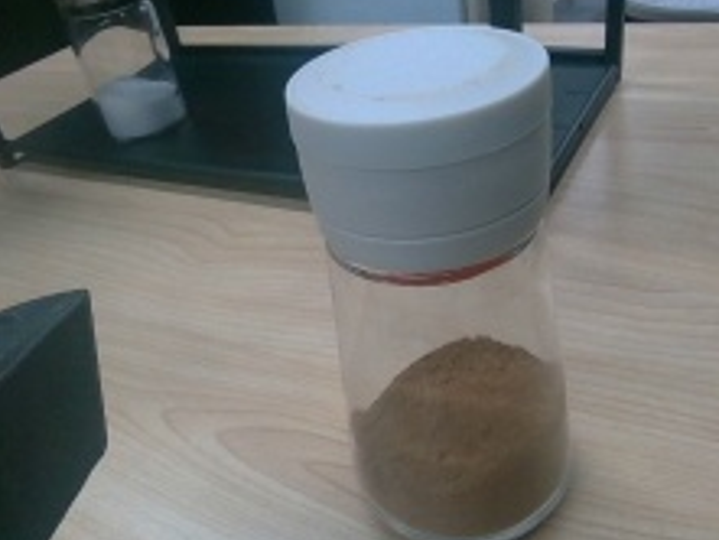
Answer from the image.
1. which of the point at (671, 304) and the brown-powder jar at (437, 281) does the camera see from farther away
the point at (671, 304)
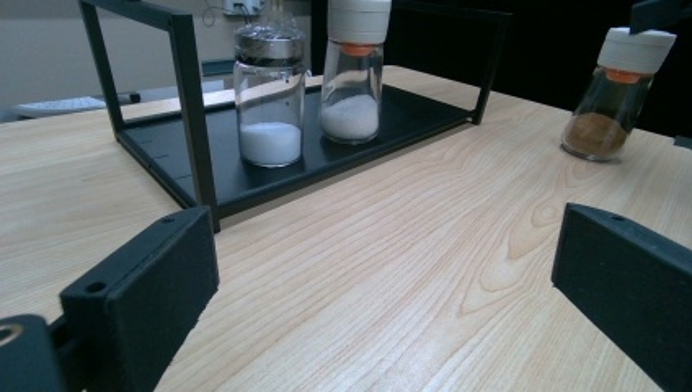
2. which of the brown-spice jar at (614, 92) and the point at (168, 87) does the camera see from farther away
the point at (168, 87)
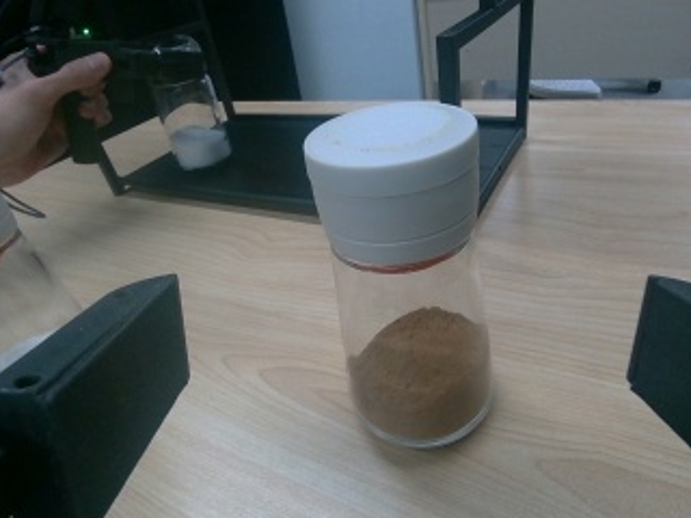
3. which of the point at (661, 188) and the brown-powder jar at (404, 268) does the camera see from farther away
the point at (661, 188)
